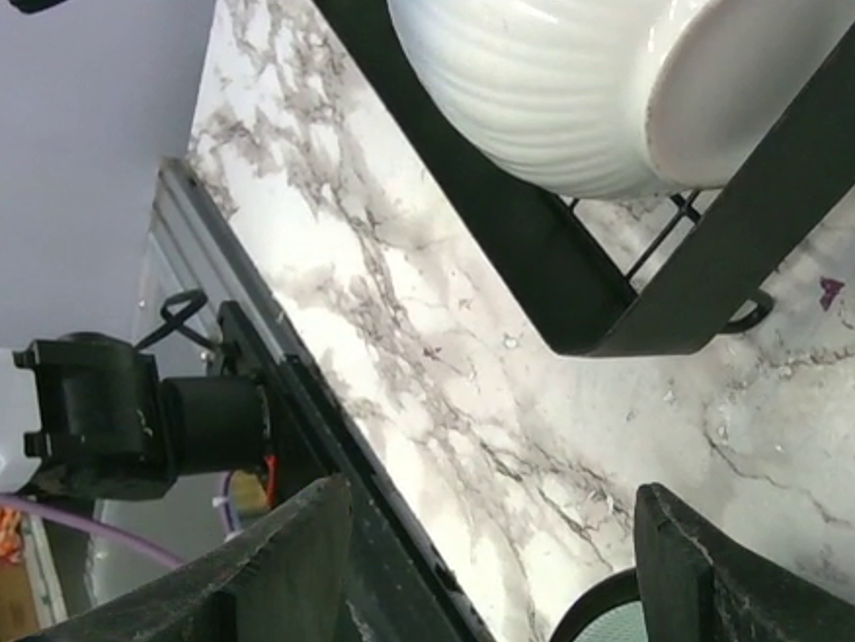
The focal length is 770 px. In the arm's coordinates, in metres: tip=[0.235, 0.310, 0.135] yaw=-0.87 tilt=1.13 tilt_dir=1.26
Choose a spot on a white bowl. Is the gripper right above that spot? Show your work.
White bowl: at (613, 61)
Where the gripper would land: (804, 462)
Error right in the image ~ 0.021 m (measured in the arm's xy plane; from this camera angle, the point appears left of the landing spot)
Error up in the image ~ 0.083 m
Image right, in the arm's axes = (cos(yaw), sin(yaw)) = (cos(-0.87), sin(-0.87)) = (0.645, -0.764)
Image up, in the arm's axes = (-sin(yaw), cos(yaw)) = (0.764, 0.645)
Move = error right * image right + error up * image up = 0.021 * (0.645, -0.764) + 0.083 * (0.764, 0.645) = (0.077, 0.037) m
Goal = tip + move = (0.235, 0.310) + (0.077, 0.037) = (0.312, 0.347) m
Distance to move = sqrt(0.077**2 + 0.037**2) = 0.085 m
Lined up (within 0.02 m)? 0.085 >= 0.02, so no
